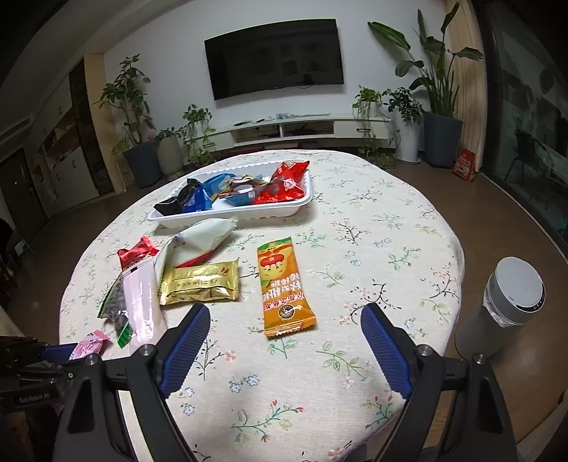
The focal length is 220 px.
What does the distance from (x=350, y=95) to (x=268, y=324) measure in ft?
8.10

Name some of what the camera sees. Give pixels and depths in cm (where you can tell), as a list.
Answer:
- floral cloth (373, 227): 27.7 cm
- gold pack (201, 286): 20.7 cm
- white-and-red pouch (204, 236): 25.7 cm
- white cylinder bin (504, 306)
- orange bar (284, 288): 20.3 cm

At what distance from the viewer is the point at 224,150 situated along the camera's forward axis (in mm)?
2037

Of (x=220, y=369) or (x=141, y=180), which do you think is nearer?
(x=220, y=369)

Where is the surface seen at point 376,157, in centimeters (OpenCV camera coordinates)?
(92.0, -88.9, 191.9)

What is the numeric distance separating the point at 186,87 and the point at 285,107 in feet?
3.83

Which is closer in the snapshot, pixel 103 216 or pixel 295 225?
pixel 295 225

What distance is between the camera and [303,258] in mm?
248

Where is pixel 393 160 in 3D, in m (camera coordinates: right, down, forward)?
(1.130, -0.891, 1.945)

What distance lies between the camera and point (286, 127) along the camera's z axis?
1998mm

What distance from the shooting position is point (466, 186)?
1.49 meters

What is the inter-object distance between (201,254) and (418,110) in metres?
2.44

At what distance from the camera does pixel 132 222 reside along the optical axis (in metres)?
0.40

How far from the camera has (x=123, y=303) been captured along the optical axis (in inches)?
7.18

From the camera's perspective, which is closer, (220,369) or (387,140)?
(220,369)

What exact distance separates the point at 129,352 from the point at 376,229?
32.8 centimetres

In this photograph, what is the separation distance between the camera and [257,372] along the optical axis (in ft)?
0.49

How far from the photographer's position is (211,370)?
0.497 ft
